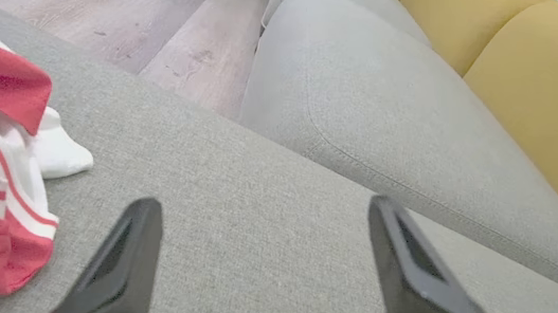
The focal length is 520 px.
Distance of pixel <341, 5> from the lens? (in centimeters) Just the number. 134.1
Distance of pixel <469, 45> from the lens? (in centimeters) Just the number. 171.7
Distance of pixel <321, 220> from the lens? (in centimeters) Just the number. 35.7
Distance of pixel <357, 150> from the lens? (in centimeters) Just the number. 63.8
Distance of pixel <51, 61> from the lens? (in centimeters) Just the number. 37.1
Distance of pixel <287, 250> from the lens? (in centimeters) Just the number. 30.7
